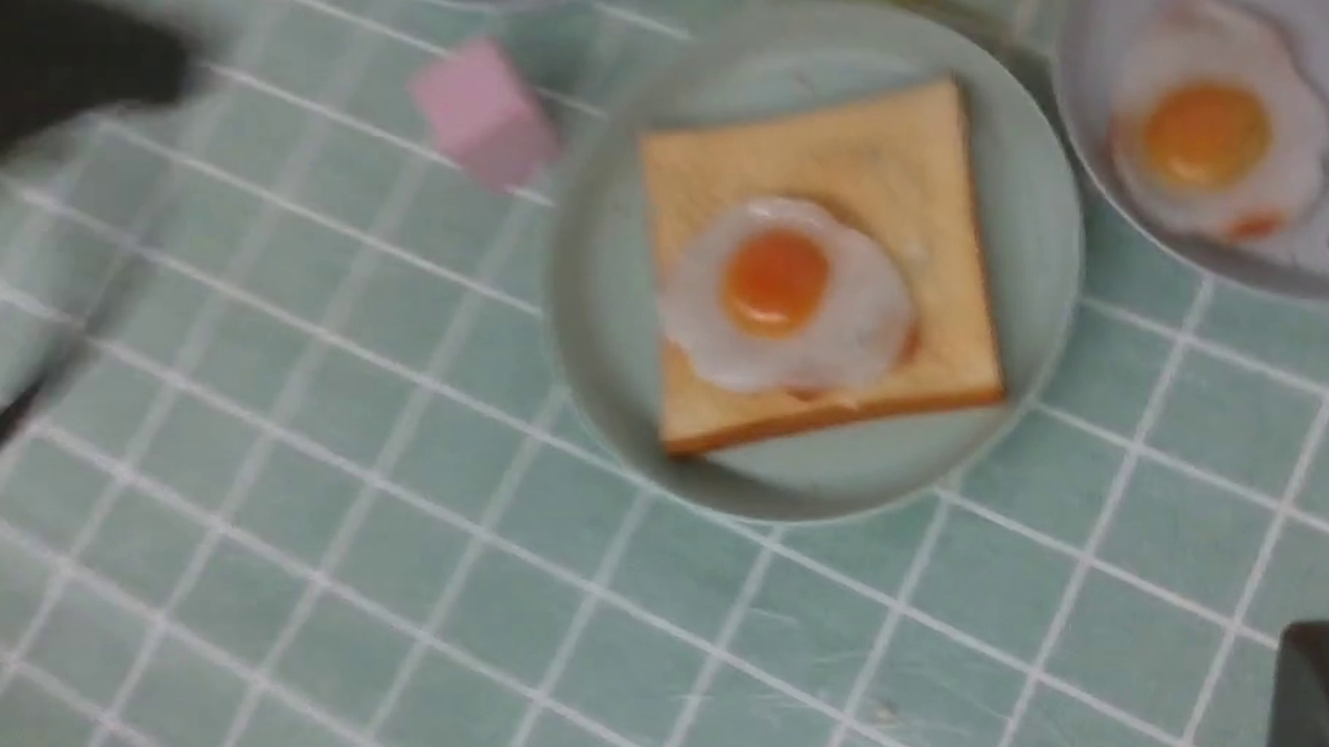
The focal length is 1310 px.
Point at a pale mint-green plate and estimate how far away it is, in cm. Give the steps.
Location: (810, 55)
Edge pixels: (604, 439), (1027, 93)
Size in the image = sqrt((1027 - 604)^2 + (439 - 93)^2) = 546 px
True size ≈ 18.6 cm
Distance from the camera = focal length * true size / size in the image = 1310 * 18.6 / 546 = 44.6 cm
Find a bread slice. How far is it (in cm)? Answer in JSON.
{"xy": [868, 157], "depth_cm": 45.0}
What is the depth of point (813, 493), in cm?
43.9
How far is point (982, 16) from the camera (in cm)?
47.5
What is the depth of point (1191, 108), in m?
0.438
